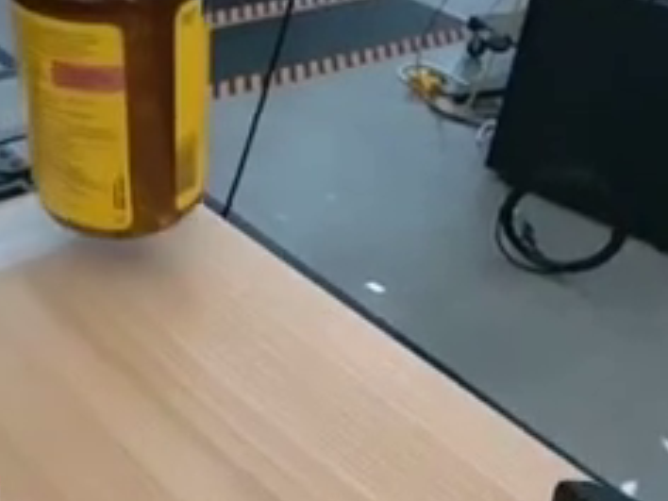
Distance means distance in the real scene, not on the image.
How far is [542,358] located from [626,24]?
2.977ft

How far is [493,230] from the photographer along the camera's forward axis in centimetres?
257.6

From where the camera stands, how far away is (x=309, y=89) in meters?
3.224

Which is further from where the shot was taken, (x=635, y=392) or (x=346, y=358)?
(x=635, y=392)

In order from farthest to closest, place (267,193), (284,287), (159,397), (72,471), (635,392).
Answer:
(267,193) → (635,392) → (284,287) → (159,397) → (72,471)

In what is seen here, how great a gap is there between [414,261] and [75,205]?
2.052 meters

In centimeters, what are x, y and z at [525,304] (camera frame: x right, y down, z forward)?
(44.9, 13.6, 229.7)

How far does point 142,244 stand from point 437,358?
1721 millimetres

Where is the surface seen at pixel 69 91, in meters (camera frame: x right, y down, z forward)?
(-0.096, -0.057, 0.330)

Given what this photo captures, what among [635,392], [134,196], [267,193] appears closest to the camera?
[134,196]

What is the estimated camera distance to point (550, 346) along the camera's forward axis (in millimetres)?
2168

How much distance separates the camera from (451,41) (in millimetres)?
3748

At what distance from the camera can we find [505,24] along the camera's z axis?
3786 mm

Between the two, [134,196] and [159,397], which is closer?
[159,397]

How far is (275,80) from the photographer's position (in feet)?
10.657

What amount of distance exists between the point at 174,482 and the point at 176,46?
0.154m

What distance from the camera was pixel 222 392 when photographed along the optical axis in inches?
12.94

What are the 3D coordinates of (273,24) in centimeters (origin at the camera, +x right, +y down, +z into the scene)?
(-25.2, -87.3, 369.6)

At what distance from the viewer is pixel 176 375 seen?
1.094 ft

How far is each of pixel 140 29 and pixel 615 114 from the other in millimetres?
2385

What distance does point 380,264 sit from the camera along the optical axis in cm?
235.6

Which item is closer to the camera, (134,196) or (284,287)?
(134,196)

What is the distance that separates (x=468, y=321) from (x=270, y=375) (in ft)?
6.225
